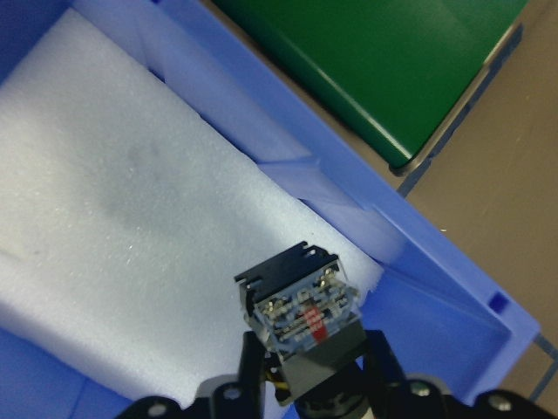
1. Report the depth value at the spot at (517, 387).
Approximately 16.4 inches.
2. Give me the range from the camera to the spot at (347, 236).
Approximately 11.7 inches.
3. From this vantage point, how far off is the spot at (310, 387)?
Approximately 5.5 inches.
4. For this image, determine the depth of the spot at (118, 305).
Approximately 10.7 inches.
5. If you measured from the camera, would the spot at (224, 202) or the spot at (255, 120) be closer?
The spot at (255, 120).
